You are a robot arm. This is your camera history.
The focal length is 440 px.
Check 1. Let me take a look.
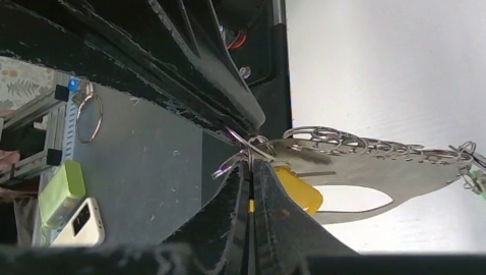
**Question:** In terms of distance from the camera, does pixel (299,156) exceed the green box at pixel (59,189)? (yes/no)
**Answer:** No

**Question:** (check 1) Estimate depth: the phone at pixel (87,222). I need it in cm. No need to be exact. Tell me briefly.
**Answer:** Seen from the camera, the phone at pixel (87,222) lies at a depth of 67 centimeters.

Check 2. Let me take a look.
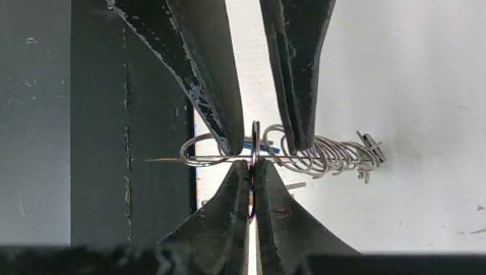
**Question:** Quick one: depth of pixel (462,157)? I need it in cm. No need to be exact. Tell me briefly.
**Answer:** From where the picture was taken, pixel (462,157) is about 34 centimeters away.

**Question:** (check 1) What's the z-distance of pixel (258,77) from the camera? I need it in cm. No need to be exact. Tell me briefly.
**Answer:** The z-distance from the camera to pixel (258,77) is 49 centimeters.

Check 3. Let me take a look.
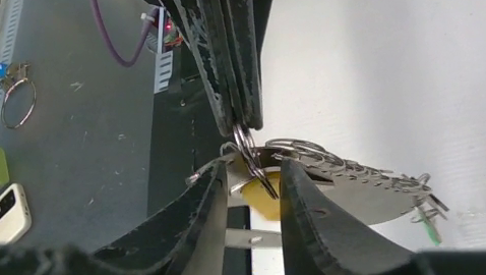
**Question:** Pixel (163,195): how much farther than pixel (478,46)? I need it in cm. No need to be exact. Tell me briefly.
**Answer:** The camera's distance to pixel (163,195) is greater than its distance to pixel (478,46) by 13 centimeters.

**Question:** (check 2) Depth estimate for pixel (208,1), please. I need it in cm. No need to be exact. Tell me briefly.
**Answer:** The camera is separated from pixel (208,1) by 12 centimeters.

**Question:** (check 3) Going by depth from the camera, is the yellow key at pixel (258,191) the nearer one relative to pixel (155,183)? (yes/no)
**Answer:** Yes

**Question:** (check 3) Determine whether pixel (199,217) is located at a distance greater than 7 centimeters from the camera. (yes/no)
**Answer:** Yes

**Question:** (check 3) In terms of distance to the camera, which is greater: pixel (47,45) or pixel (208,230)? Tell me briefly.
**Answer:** Of the pair pixel (47,45) and pixel (208,230), the one farther out is pixel (47,45).

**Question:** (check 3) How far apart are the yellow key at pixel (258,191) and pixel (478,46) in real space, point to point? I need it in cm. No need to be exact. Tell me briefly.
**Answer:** The yellow key at pixel (258,191) and pixel (478,46) are 30 centimeters apart.

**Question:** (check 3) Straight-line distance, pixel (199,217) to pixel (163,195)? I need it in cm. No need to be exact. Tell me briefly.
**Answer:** Pixel (199,217) and pixel (163,195) sit about 43 centimeters from each other.

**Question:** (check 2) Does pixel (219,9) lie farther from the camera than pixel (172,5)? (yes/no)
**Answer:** Yes

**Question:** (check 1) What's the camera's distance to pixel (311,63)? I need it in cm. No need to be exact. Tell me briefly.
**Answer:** From where the picture was taken, pixel (311,63) is about 45 centimeters away.

